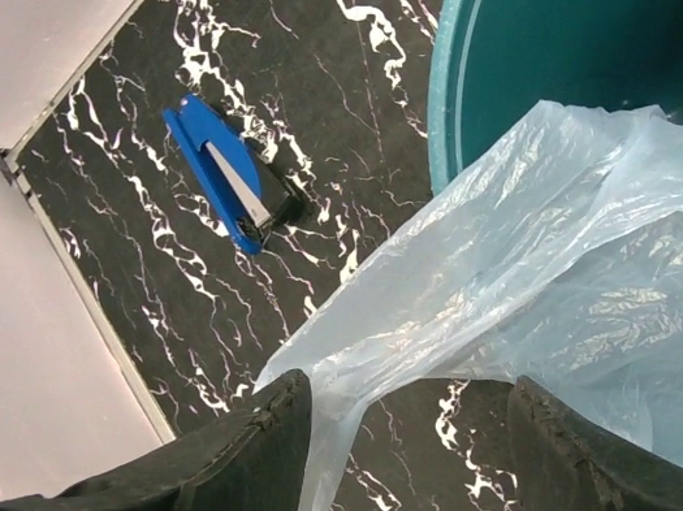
- the round teal plastic bin at x=608, y=52 side relative to gripper (left/right): right
- the trash bag at x=578, y=273 side relative to gripper (left/right): right
- lens-to-round teal plastic bin at x=608, y=52 distance: 237 mm
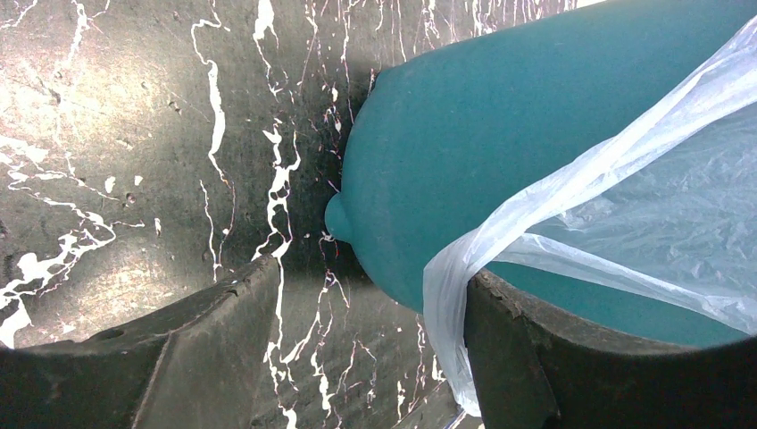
- the trash bag at x=635, y=222 side relative to gripper (left/right): right
- the round teal plastic bin at x=485, y=113 side relative to gripper (left/right): right
- lens-to-round teal plastic bin at x=485, y=113 distance: 187 mm
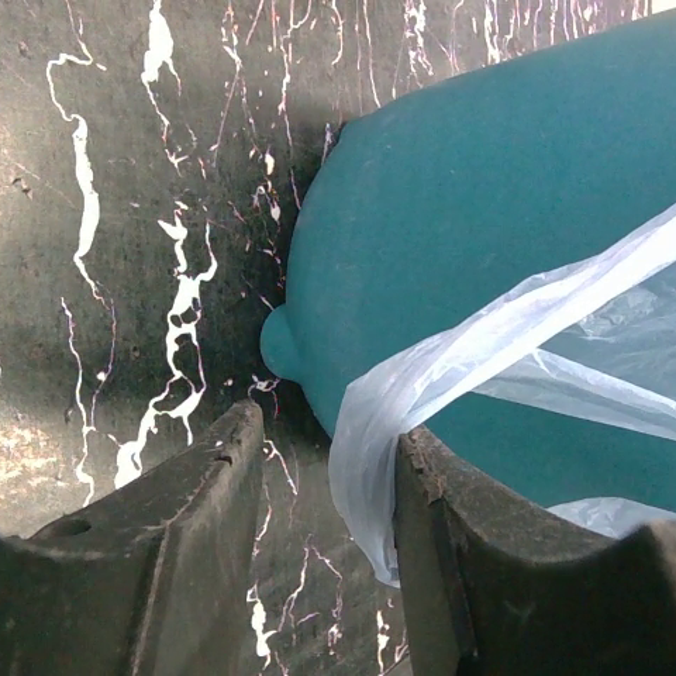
- the round teal plastic bin at x=514, y=165 side relative to gripper (left/right): right
- lens-to-round teal plastic bin at x=514, y=165 distance: 189 mm
